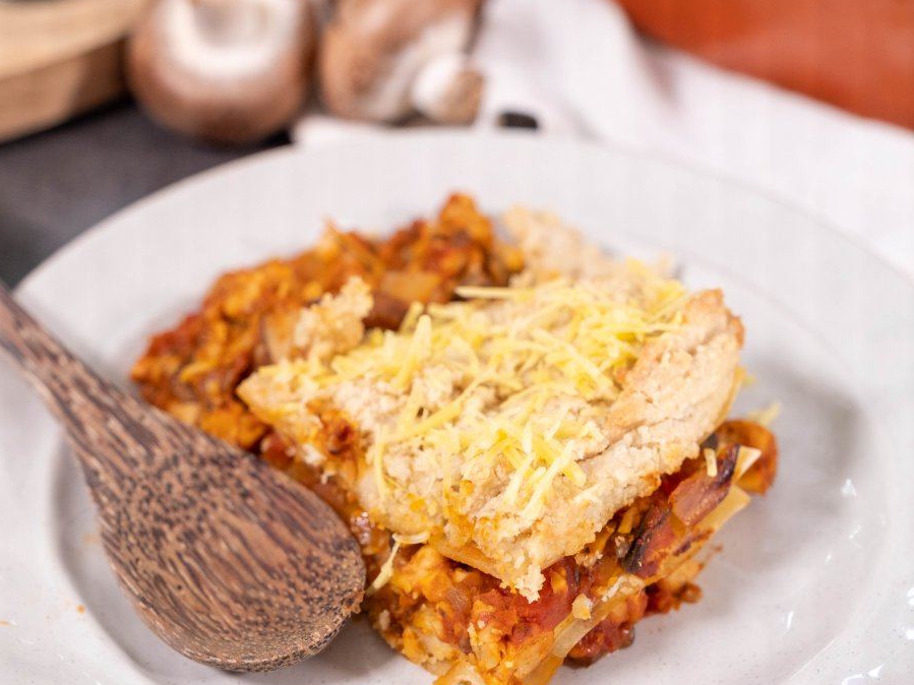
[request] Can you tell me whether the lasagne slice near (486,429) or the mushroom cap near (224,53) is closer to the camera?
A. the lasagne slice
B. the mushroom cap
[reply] A. the lasagne slice
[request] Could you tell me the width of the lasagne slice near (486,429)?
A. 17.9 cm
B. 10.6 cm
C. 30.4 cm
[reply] B. 10.6 cm
